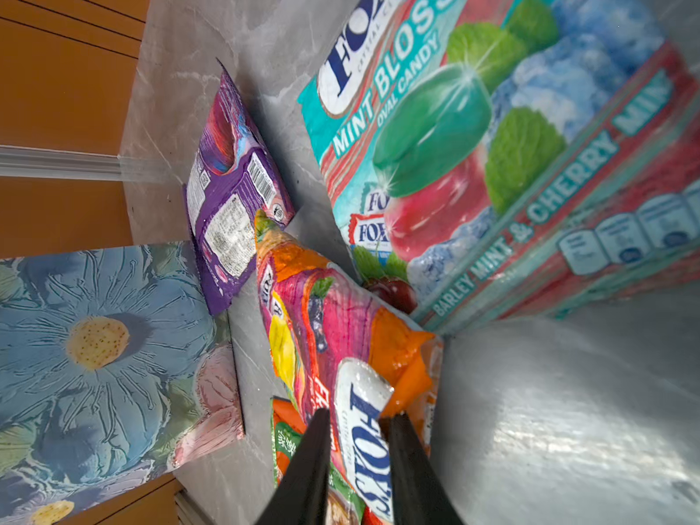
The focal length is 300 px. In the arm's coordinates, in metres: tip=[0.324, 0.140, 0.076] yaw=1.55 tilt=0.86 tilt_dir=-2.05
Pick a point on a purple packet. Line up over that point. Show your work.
Purple packet: at (235, 184)
Spot straight below the gripper: (366, 414)
Offset right in the picture ≈ -0.176 m
Offset up in the picture ≈ 0.083 m
Picture right, in the arm's axes = (cos(yaw), sin(yaw)) = (cos(1.55), sin(1.55)) = (0.021, 1.000)
Picture up, in the arm's axes = (-sin(yaw), cos(yaw)) = (-1.000, 0.021)
Move = offset right × picture right + offset up × picture up = -0.176 × (0.021, 1.000) + 0.083 × (-1.000, 0.021) = (-0.087, -0.174) m
Target = tip + move = (0.324, 0.140) + (-0.087, -0.174) = (0.237, -0.034) m
Length of the move = √((-0.087)² + (-0.174)²) = 0.195 m
Already lined up (within 0.02 m)? 0.195 ≥ 0.02, so no
